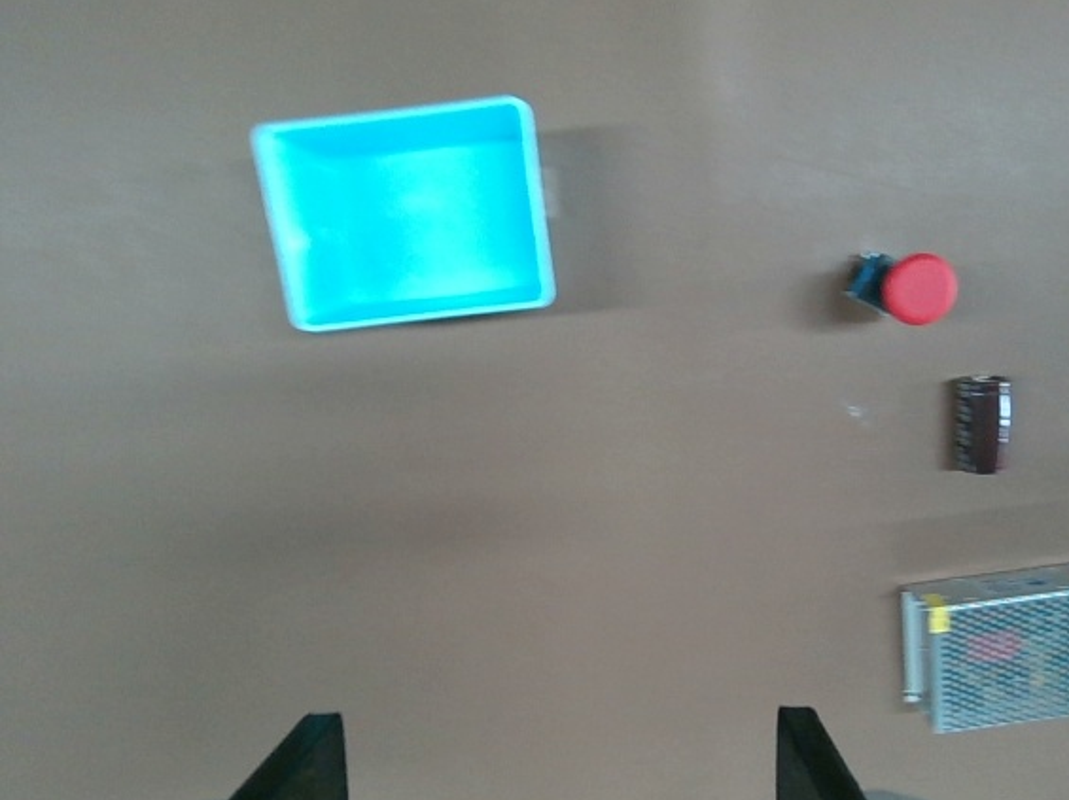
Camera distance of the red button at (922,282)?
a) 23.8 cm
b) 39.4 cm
b
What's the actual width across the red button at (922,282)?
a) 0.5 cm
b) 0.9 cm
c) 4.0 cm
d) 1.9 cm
c
